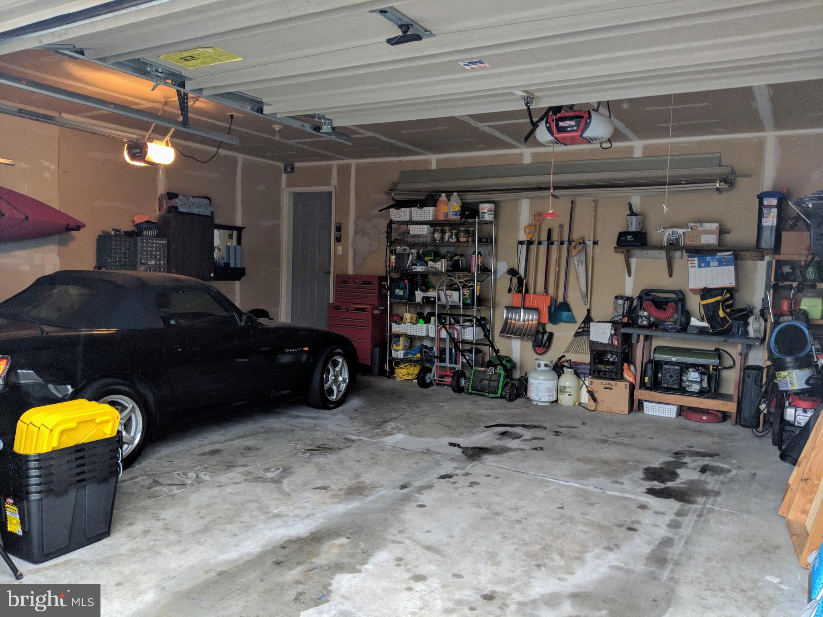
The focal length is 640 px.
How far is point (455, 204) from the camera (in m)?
7.423
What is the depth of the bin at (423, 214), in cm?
775.5
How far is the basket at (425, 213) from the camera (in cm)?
775.5
